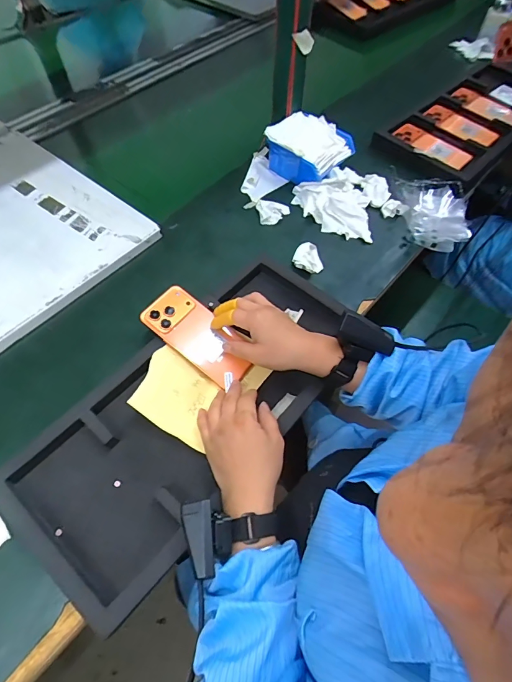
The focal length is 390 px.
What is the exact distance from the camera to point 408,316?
1.155m

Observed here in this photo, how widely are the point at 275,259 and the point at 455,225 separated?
301mm

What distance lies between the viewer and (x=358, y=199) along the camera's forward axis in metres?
0.683

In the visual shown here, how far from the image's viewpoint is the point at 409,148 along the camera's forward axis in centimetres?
71.9

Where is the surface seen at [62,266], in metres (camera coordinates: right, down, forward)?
(-0.297, -0.114, 0.603)

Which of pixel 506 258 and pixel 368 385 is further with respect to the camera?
pixel 506 258

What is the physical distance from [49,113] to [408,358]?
91.3 cm

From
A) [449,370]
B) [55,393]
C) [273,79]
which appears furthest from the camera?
[273,79]

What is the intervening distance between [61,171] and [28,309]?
312 millimetres

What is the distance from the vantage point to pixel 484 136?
29.25 inches

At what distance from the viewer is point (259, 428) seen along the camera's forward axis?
0.421m

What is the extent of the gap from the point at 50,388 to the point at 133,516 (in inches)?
8.57

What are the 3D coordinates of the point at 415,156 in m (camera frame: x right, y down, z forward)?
(0.291, -0.337, 0.714)

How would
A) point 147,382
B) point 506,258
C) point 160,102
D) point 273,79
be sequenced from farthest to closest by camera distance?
point 160,102
point 506,258
point 273,79
point 147,382

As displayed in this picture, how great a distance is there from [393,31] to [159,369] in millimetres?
870

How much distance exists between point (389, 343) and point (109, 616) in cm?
39.9

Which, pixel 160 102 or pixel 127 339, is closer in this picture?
pixel 127 339

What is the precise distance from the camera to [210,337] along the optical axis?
0.535 metres

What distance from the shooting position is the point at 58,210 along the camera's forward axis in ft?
2.203

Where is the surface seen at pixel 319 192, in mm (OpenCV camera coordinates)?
(109, -255, 676)

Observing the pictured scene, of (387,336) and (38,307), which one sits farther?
(38,307)

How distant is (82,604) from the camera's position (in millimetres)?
381

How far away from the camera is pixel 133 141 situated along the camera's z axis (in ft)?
4.592
